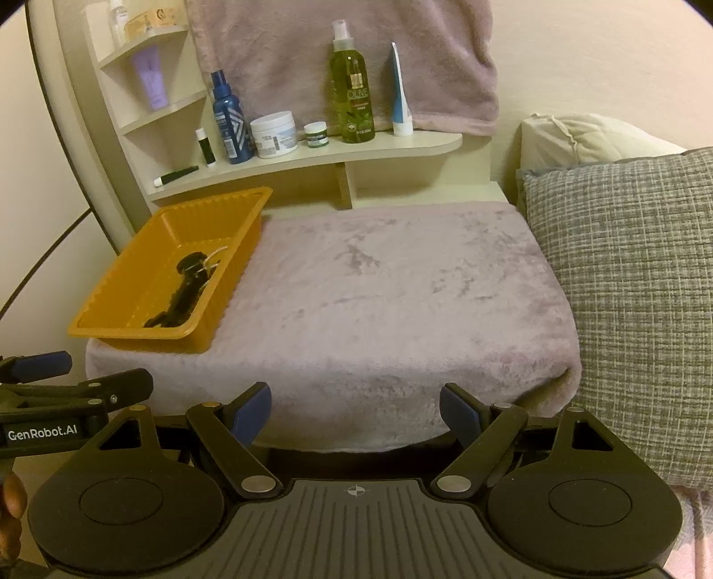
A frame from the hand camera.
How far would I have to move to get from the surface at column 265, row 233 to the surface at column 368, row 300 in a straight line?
Estimated: 8.6 inches.
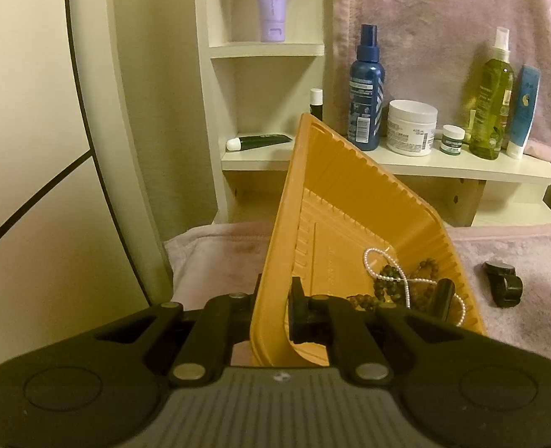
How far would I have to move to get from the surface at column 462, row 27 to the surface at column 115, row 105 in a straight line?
Estimated: 19.0 inches.
